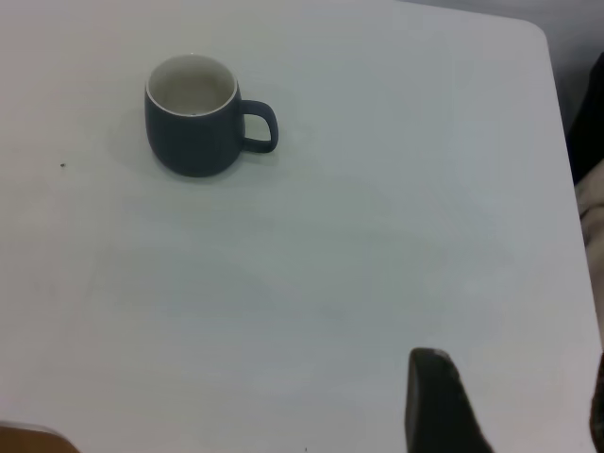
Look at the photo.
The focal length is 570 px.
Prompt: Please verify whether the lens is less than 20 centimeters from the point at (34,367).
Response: No.

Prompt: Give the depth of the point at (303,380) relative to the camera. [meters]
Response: 0.48 meters.

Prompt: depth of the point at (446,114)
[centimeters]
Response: 64 centimeters.

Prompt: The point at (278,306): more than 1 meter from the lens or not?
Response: No.

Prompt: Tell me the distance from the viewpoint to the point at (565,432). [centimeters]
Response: 47 centimeters.

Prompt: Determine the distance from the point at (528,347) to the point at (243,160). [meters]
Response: 0.32 meters.

